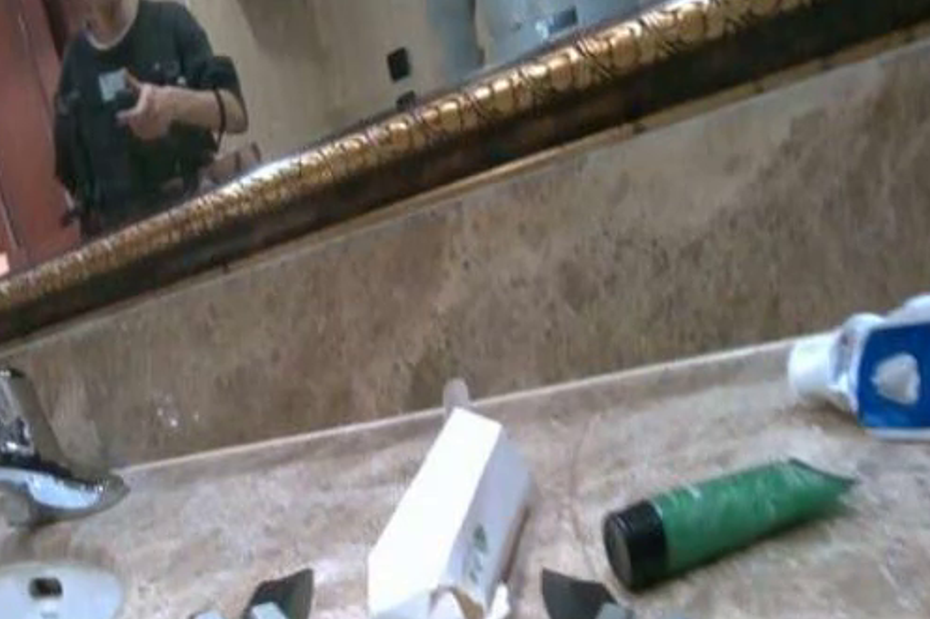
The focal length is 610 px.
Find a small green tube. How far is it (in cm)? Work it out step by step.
Pixel: (665, 535)
Endpoints: (608, 558), (823, 472)
Size in the image = √((823 - 608)² + (558 - 472)²) = 232 px
Physical size ≈ 9.4 cm
Distance from the camera = focal length · physical size / size in the image = 610 · 9.4 / 232 = 24.7 cm
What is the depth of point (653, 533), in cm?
24.6
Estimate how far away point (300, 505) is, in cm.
43.2
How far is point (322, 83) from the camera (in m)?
2.88
